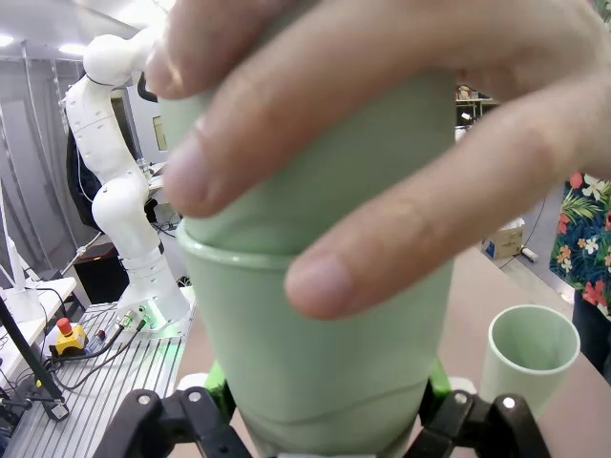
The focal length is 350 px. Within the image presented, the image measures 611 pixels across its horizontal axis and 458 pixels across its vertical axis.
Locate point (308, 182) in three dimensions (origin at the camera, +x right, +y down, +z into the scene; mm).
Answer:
(1, -12, 71)

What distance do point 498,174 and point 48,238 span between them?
175.16 inches

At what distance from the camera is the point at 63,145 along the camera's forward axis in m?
3.607

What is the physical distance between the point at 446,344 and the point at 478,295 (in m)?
0.144

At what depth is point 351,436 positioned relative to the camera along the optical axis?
93 millimetres

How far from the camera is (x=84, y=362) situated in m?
0.730

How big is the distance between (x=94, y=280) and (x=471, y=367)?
2.334 m

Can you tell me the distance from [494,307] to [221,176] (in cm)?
57.4

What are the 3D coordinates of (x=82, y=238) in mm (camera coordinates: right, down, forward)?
(-3006, -41, 3946)

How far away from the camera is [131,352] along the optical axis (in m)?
0.759

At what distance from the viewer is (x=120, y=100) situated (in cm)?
365.2

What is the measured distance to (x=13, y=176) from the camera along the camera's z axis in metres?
2.687

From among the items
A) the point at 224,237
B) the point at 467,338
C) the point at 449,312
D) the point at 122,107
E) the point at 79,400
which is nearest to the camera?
the point at 224,237

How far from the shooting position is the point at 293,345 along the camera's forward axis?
76 millimetres

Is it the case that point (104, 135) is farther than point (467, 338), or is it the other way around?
point (104, 135)

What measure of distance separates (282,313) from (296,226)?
0.019 metres

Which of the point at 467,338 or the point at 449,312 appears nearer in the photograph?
the point at 467,338

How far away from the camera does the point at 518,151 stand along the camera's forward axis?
50 millimetres

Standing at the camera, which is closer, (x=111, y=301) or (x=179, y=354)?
(x=179, y=354)

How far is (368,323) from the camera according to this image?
75 millimetres

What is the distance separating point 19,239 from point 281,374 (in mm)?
4034

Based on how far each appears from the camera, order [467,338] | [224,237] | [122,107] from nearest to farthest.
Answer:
[224,237], [467,338], [122,107]

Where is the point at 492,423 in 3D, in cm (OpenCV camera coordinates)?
(5.7, 5.6, 8.4)
